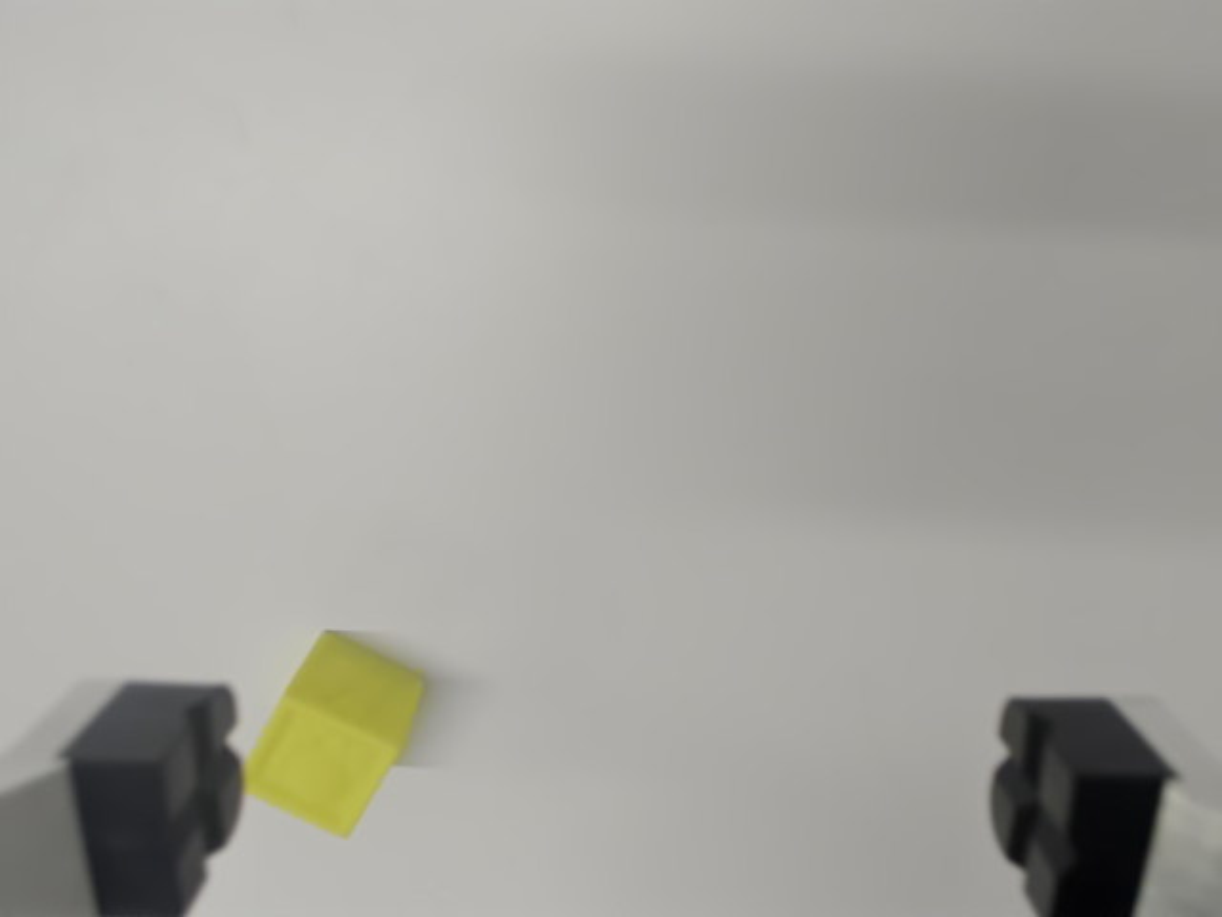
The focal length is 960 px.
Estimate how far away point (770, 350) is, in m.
0.410
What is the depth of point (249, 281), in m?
0.403
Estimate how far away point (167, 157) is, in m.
0.387
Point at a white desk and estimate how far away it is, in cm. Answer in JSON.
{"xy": [726, 383], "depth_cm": 41.5}
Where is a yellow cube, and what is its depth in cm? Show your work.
Position in the image: (335, 736)
Edges: (277, 703), (398, 763)
Span in pixels = √((398 - 277)² + (763 - 703)²) = 135 px
Physical span ≈ 5.7 cm
Distance = focal length × physical span / span in pixels = 960 × 5.7 / 135 = 40.5 cm
